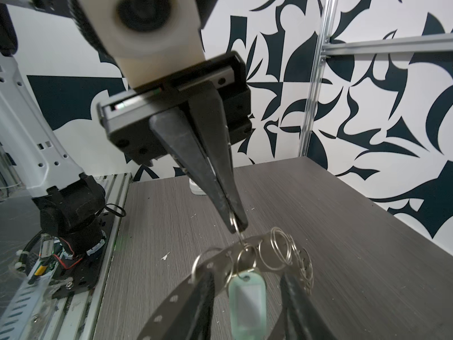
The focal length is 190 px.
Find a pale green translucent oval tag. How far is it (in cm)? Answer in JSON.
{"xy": [246, 286], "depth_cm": 10.1}
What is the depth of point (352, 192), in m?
0.64
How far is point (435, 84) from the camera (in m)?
0.45
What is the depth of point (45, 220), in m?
0.32
